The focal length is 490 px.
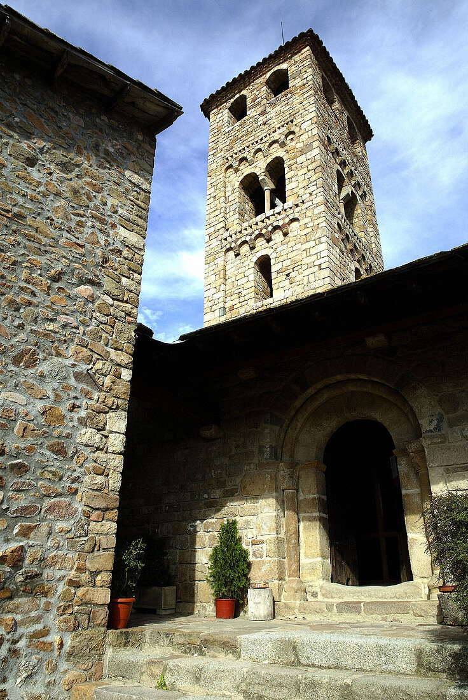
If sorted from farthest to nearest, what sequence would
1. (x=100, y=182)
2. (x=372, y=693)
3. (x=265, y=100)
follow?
1. (x=265, y=100)
2. (x=100, y=182)
3. (x=372, y=693)

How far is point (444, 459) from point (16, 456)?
13.2ft

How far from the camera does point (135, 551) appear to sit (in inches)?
190

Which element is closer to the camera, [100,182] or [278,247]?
[100,182]

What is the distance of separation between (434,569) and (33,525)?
3.81 m

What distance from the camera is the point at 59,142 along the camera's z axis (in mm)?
4984

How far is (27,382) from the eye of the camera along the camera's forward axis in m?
4.06

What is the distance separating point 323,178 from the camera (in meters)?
10.6

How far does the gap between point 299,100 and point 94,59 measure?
8.09 m

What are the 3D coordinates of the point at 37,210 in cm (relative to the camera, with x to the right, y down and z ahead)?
(-183, -129, 457)

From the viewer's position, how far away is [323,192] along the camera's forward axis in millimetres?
10453

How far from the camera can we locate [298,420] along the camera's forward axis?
20.9 ft

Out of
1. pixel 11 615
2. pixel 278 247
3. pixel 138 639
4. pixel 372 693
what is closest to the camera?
pixel 372 693

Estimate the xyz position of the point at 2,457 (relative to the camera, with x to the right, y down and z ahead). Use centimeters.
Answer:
(-176, 82, 374)

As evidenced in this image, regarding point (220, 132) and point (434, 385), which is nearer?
point (434, 385)

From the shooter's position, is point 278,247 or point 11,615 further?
point 278,247

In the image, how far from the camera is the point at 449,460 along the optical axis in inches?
195

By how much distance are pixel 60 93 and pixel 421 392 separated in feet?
16.5

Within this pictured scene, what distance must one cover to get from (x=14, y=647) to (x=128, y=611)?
120 centimetres

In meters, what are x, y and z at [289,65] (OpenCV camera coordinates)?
(1.46, -7.55, 13.07)

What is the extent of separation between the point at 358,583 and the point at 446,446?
2.69 metres

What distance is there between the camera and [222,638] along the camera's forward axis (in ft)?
12.6

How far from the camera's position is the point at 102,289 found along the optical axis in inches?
193
